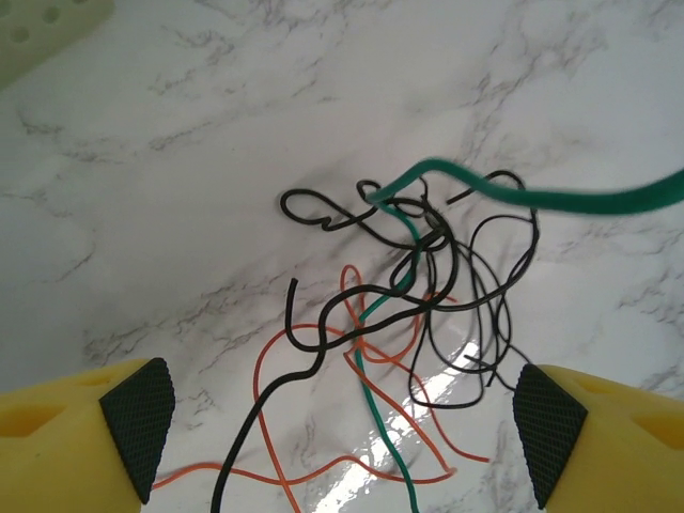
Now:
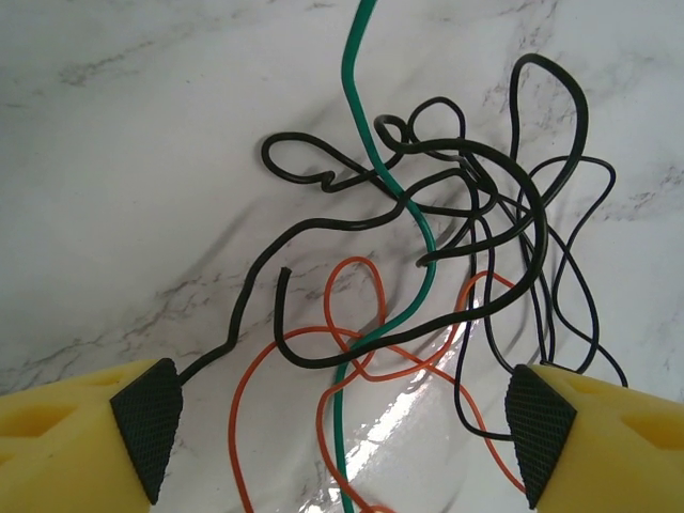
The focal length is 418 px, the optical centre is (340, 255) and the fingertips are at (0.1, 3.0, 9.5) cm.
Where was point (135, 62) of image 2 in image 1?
[198, 136]
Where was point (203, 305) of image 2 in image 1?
[233, 304]
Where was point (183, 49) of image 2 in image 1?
[231, 127]
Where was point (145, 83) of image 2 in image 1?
[204, 150]
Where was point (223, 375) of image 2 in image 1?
[246, 354]
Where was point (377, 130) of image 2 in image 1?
[359, 189]
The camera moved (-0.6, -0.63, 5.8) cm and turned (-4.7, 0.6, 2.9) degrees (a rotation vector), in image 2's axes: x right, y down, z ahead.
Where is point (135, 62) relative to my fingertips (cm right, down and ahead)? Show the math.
In image 1: (198, 136)
Lens distortion: small
With the camera's turn undone = (198, 136) rotated by (4.7, -0.6, -2.9) degrees = (182, 105)
Disparity in x = 182 - 135 = 47 px
Pixels from centre = 182 - 340 = -158 px
Depth = (focal length × move right - pixels from centre × move ahead) / disparity = (418 × (-0.6) - (-158) × 5.8) / 47 = (-250.8 - (-916.4)) / 47 = 665.6 / 47 = 14.2 cm
Right of the camera = (x - centre x) × depth / focal length = (135 - 340) × 14.2 / 418 = -7.0 cm
Down from the camera = (y - centre y) × depth / focal length = (62 - 255) × 14.2 / 418 = -6.6 cm
Offset = (right, down, depth) - fingertips = (-7.0, -6.6, 14.2) - (0.1, 3.0, 9.5) = (-7.1, -9.6, 4.7) cm
Between the fingers? no
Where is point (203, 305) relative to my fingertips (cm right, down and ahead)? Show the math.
In image 1: (233, 304)
Lens distortion: small
With the camera's turn undone = (233, 304) rotated by (4.7, -0.6, -2.9) degrees = (231, 275)
Disparity in y = 275 - 305 = -30 px
Pixels from centre = 275 - 255 = 20 px
Depth = (focal length × move down - pixels from centre × move ahead) / disparity = (418 × (-0.63) - 20 × 5.8) / (-30) = (-263.34 - 116) / (-30) = -379.34 / (-30) = 12.6 cm
Right of the camera = (x - centre x) × depth / focal length = (203 - 340) × 12.6 / 418 = -4.1 cm
Down from the camera = (y - centre y) × depth / focal length = (305 - 255) × 12.6 / 418 = 1.5 cm
Offset = (right, down, depth) - fingertips = (-4.1, 1.5, 12.6) - (0.1, 3.0, 9.5) = (-4.2, -1.5, 3.1) cm
Between the fingers? no
